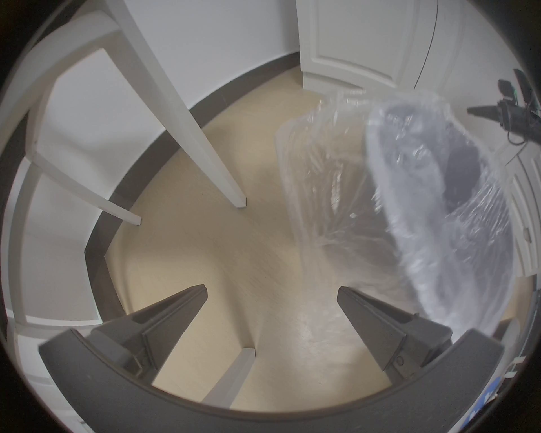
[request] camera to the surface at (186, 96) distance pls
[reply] 371 mm
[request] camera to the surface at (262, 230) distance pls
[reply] 313 mm
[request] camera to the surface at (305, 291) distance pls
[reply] 261 mm
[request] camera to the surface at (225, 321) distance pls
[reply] 262 mm
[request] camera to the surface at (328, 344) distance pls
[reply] 219 mm
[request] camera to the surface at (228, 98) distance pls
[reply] 498 mm
